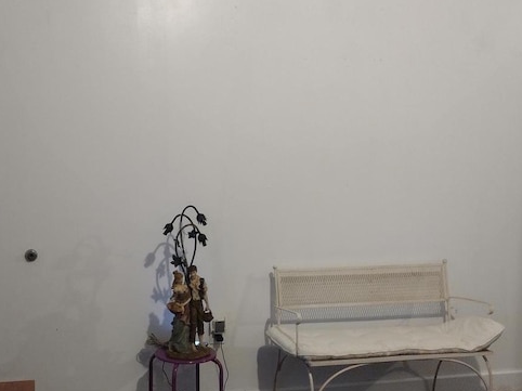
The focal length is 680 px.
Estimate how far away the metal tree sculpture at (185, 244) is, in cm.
332.8
